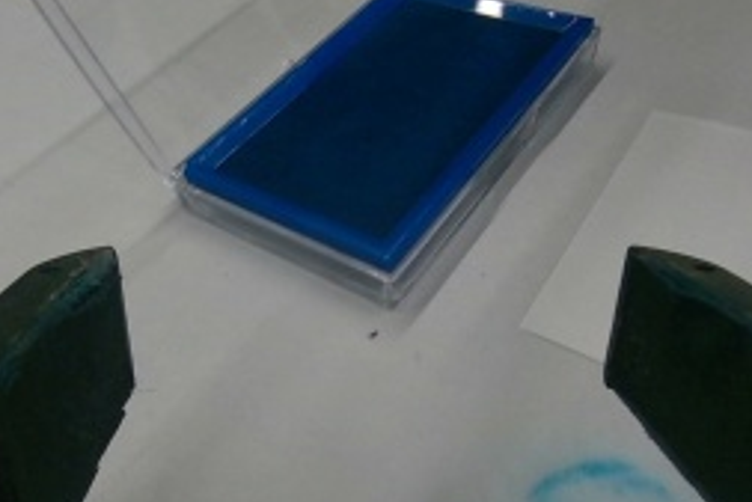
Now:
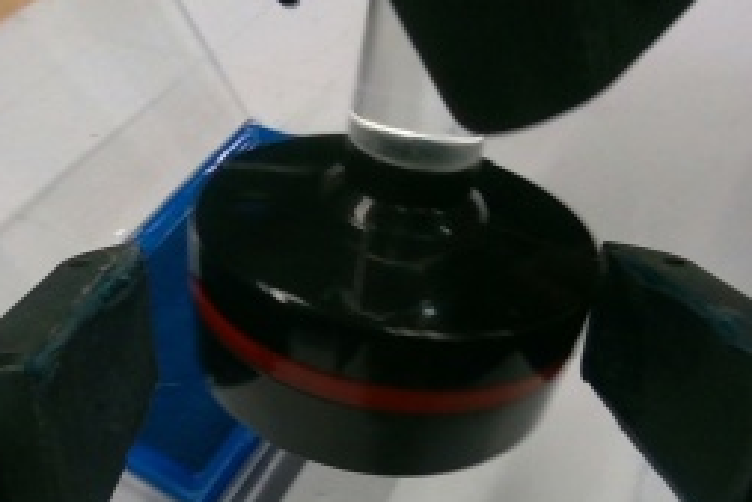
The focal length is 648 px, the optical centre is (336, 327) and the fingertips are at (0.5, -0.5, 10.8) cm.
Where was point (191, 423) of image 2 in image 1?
[376, 194]
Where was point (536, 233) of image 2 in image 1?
out of view
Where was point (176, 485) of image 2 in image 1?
[362, 245]
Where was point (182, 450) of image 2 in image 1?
[367, 218]
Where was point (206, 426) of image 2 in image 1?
[392, 196]
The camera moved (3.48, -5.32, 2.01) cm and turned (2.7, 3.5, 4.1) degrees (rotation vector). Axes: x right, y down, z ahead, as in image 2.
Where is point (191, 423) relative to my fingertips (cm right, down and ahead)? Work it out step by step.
In image 1: (376, 194)
Lens distortion: small
With the camera's turn undone = (376, 194) rotated by (-2.7, -3.5, -4.1) degrees = (328, 225)
Disparity in y = 225 - 423 = -198 px
Pixels from centre = 225 - 327 = -102 px
Depth = (focal length · move down - pixels from centre · move ahead) / disparity = (648 · (-5.32) - (-102) · 2.01) / (-198) = (-3447.36 - (-205.02)) / (-198) = -3242.34 / (-198) = 16.4 cm
Right of the camera = (x - centre x) · depth / focal length = (191 - 336) · 16.4 / 648 = -3.7 cm
Down from the camera = (y - centre y) · depth / focal length = (423 - 327) · 16.4 / 648 = 2.4 cm
Offset = (right, down, depth) - fingertips = (-3.7, 2.4, 16.4) - (0.5, -0.5, 10.8) = (-4.2, 2.9, 5.6) cm
Is that point where the fingertips would close? no
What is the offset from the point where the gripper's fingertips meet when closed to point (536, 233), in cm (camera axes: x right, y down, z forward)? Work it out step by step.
In image 1: out of view, so can't triangulate
Depth ≈ 9.3 cm
Right of the camera = (x - centre x) · depth / focal length = (536 - 336) · 9.3 / 648 = 2.9 cm
Down from the camera = (y - centre y) · depth / focal length = (233 - 327) · 9.3 / 648 = -1.3 cm
Offset = (right, down, depth) - fingertips = (2.9, -1.3, 9.3) - (0.5, -0.5, 10.8) = (2.4, -0.8, -1.5) cm
Is that point where the fingertips would close? maybe
